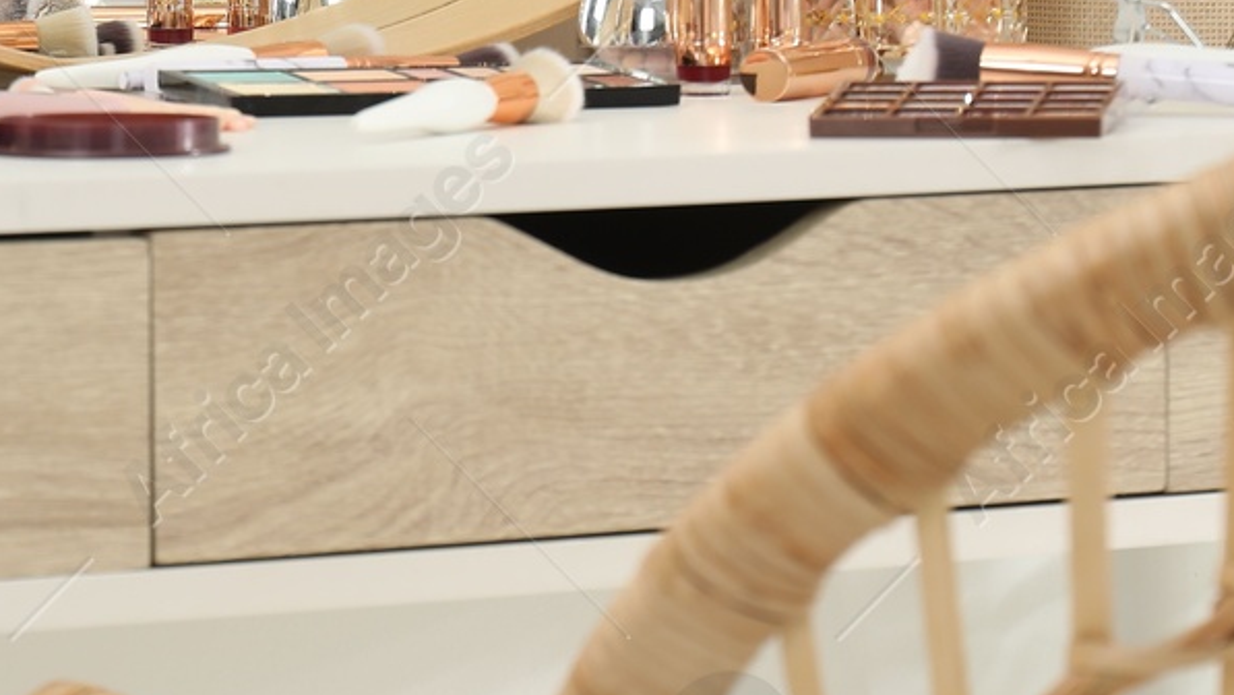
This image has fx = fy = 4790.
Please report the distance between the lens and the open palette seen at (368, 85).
5.6 feet
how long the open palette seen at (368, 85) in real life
0.6 feet
